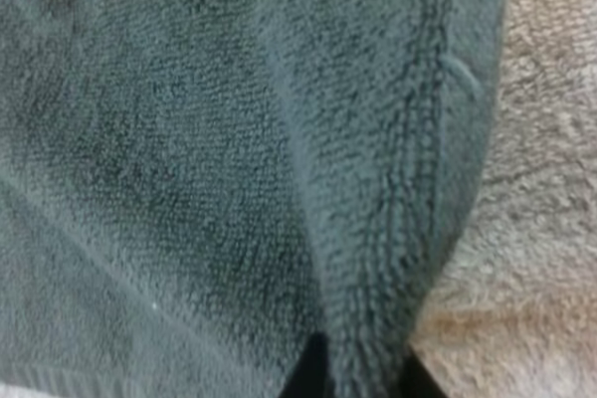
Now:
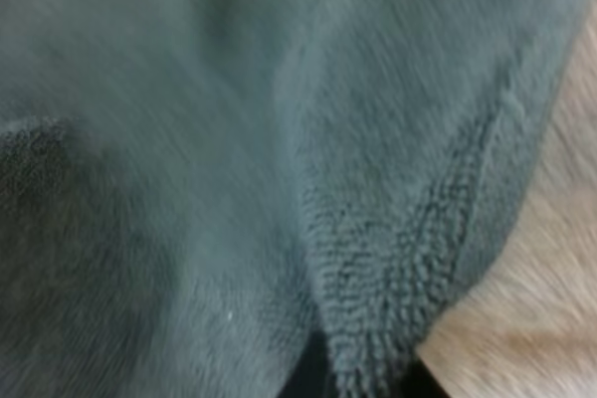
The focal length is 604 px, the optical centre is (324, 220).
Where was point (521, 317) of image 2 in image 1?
[451, 295]
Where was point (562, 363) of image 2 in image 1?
[506, 343]
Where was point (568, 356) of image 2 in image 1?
[512, 333]
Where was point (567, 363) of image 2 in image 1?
[512, 342]
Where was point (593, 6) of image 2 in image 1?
out of view
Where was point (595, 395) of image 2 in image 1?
[549, 376]
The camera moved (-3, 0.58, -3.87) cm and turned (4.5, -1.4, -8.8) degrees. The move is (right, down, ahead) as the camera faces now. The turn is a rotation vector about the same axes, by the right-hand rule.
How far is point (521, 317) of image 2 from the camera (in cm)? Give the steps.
Same point in image 1: (451, 295)
Lens distortion: small
Without the rotation = (451, 295) rotated by (-4.5, 1.4, 8.8) degrees = (451, 364)
Parallax in x = 451 - 521 = -70 px
Pixels from centre = 451 - 324 = 127 px
Depth = (focal length * move right - pixels from centre * move ahead) / parallax = (604 * (-3) - 127 * (-3.87)) / (-70) = (-1812 - (-491.49)) / (-70) = -1320.51 / (-70) = 18.9 cm
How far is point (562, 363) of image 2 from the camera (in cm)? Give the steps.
Same point in image 1: (506, 343)
Lens distortion: small
Without the rotation = (506, 343) rotated by (-4.5, 1.4, 8.8) degrees = (501, 423)
Parallax in x = 501 - 562 = -61 px
Pixels from centre = 501 - 324 = 177 px
Depth = (focal length * move right - pixels from centre * move ahead) / parallax = (604 * (-3) - 177 * (-3.87)) / (-61) = (-1812 - (-684.99)) / (-61) = -1127.01 / (-61) = 18.5 cm
